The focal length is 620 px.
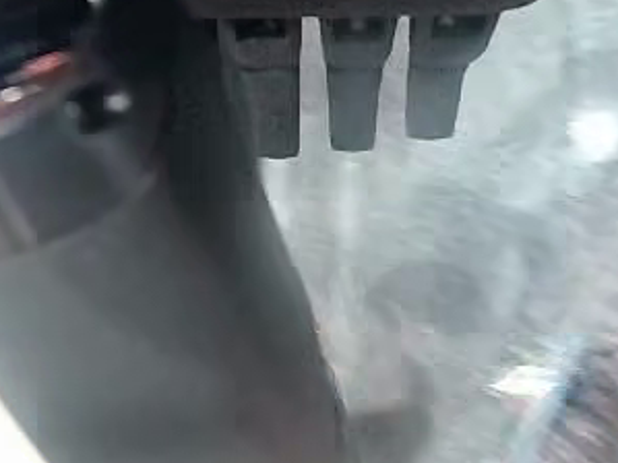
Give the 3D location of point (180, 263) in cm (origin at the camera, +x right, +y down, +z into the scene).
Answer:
(-1.6, 0.4, 7.6)

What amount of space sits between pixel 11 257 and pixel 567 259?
1.917ft

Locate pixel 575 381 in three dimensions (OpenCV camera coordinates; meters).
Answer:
(0.250, 0.140, 0.604)

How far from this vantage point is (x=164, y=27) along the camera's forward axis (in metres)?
0.066

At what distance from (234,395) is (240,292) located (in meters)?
0.016

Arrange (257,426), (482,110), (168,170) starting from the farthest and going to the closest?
(482,110), (257,426), (168,170)

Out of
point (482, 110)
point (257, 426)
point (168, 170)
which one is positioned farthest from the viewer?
point (482, 110)

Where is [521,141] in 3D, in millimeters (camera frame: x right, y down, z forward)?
(199, -86, 586)

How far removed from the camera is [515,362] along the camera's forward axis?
24.90 inches

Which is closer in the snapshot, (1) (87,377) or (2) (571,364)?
(1) (87,377)

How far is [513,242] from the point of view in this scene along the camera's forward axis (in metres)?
0.611

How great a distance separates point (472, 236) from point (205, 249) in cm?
58.7

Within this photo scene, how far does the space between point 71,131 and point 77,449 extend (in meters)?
0.049

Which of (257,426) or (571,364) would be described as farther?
(571,364)

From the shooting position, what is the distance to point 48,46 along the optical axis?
6.1 cm

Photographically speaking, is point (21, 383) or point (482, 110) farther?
point (482, 110)

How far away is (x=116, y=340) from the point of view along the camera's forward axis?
0.077 meters

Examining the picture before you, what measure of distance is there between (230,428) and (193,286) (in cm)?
2.6

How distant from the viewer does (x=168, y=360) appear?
0.082m

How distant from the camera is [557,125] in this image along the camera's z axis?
1.847 ft

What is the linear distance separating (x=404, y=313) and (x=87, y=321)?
25.50 inches

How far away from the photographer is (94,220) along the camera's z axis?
0.067 m

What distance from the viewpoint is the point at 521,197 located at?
599 millimetres
